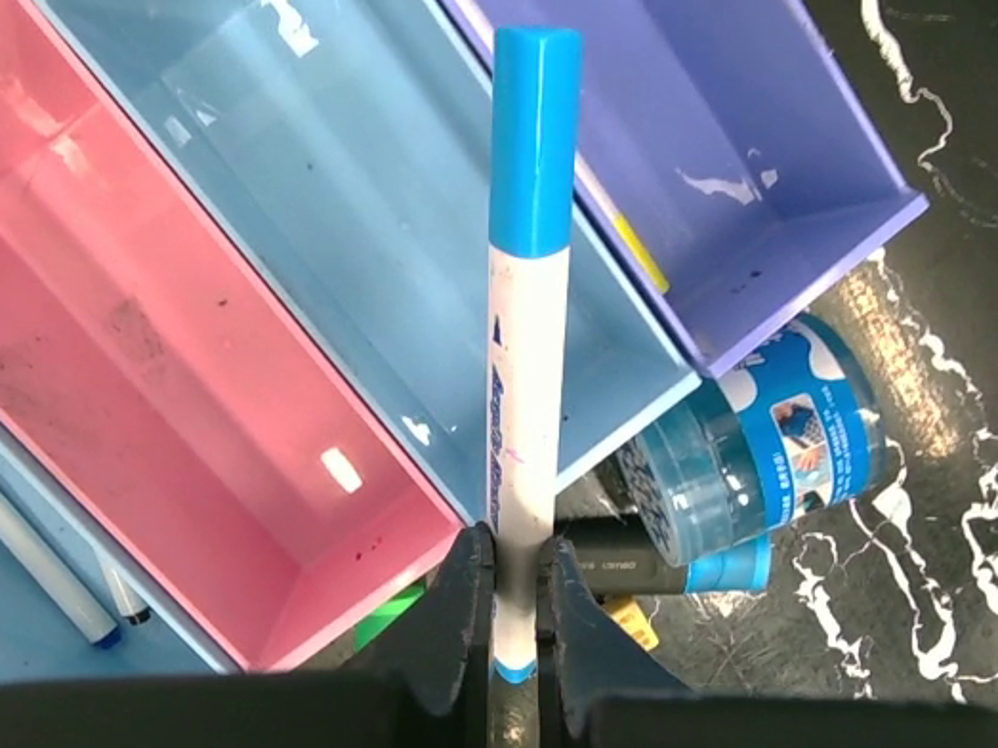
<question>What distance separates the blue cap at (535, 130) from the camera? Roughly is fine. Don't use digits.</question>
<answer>one hundred two millimetres</answer>
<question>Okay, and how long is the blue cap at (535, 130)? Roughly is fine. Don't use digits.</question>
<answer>thirty millimetres</answer>
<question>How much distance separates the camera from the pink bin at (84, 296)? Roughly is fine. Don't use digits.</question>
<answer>two hundred forty-two millimetres</answer>
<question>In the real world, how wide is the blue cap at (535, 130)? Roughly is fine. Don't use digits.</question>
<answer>twelve millimetres</answer>
